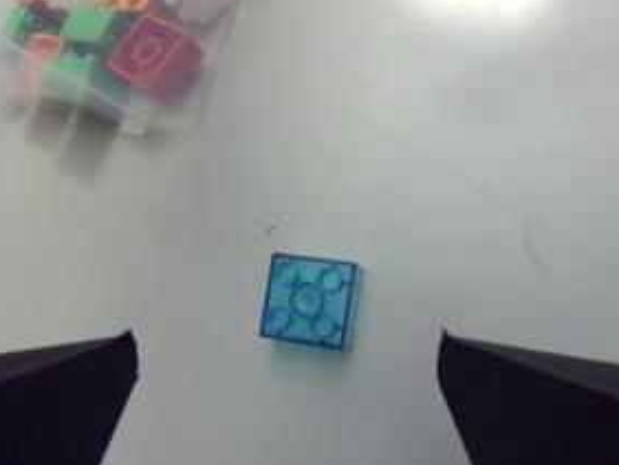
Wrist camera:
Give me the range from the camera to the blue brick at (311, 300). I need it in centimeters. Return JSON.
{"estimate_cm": 17.6}
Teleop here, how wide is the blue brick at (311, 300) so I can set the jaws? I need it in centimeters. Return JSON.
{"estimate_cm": 3.3}
